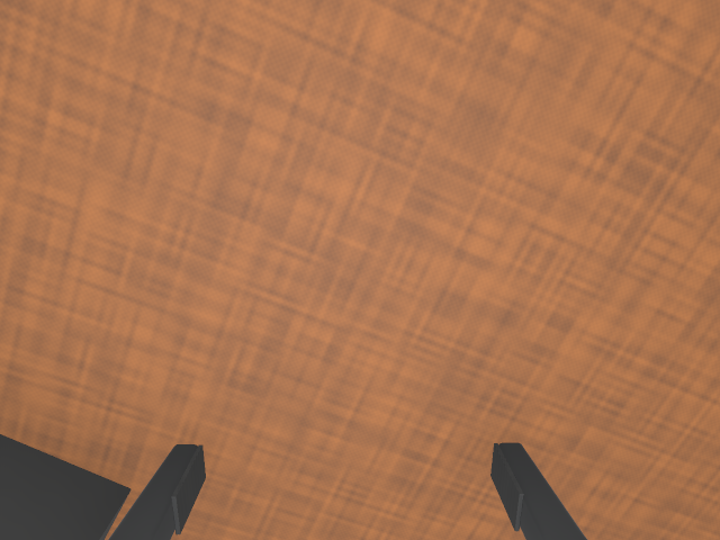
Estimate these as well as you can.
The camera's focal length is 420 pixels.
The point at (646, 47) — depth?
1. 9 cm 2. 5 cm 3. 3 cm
1
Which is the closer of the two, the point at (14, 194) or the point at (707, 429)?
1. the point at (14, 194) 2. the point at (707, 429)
1
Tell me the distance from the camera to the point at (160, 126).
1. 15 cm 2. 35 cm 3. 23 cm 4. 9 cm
4
